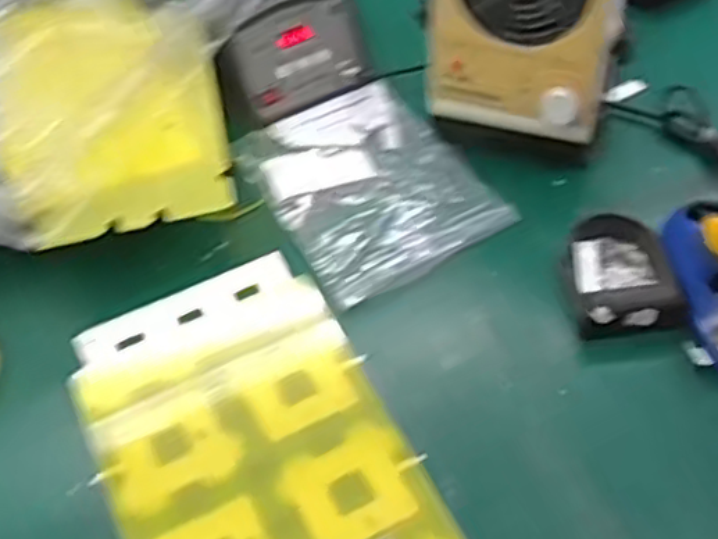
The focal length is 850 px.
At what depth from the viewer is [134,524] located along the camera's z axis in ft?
1.349

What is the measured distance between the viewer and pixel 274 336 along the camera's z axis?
0.475 metres

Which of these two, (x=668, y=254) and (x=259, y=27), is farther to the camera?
(x=259, y=27)

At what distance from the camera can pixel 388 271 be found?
0.658 m

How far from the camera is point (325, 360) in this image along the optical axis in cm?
46.0

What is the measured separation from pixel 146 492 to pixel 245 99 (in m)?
0.435

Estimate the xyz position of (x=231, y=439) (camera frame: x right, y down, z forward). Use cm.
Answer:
(-6.4, 8.6, 43.8)

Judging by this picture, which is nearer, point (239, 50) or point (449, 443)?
point (449, 443)

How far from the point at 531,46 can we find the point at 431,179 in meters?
0.142

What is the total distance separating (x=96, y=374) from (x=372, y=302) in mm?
234

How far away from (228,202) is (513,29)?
257mm

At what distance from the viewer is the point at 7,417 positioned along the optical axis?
65.0cm

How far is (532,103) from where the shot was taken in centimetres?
67.1

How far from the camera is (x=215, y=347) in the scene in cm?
47.7

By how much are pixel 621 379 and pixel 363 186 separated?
0.930ft

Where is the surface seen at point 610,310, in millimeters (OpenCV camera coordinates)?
(181, 29, 594)

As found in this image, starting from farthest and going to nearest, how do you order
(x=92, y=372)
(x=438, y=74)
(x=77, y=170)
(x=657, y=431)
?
(x=438, y=74)
(x=77, y=170)
(x=657, y=431)
(x=92, y=372)

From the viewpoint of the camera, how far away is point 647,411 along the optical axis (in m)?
0.562

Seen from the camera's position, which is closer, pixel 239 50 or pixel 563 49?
pixel 563 49

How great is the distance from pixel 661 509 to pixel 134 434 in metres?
0.324

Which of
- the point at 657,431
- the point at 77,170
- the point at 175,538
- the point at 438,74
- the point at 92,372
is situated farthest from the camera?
the point at 438,74

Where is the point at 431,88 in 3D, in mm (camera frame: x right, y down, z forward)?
(62, -152, 706)

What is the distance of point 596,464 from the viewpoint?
1.805ft
